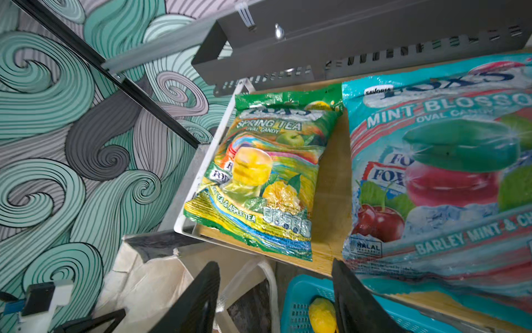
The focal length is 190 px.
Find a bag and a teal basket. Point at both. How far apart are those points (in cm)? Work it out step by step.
Bag: pixel (253, 200), depth ≈ 15.5 cm
Teal basket: pixel (307, 288), depth ≈ 35.9 cm
Offset across the image ≈ 21.2 cm
Depth offset = 35.9 - 15.5 = 20.4 cm
Straight-line distance = √(offset across the image² + depth offset²) = √(21.2² + 20.4²) = 29.4 cm
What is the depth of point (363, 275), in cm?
11.3
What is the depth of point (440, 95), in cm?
13.0
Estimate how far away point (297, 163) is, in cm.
15.1
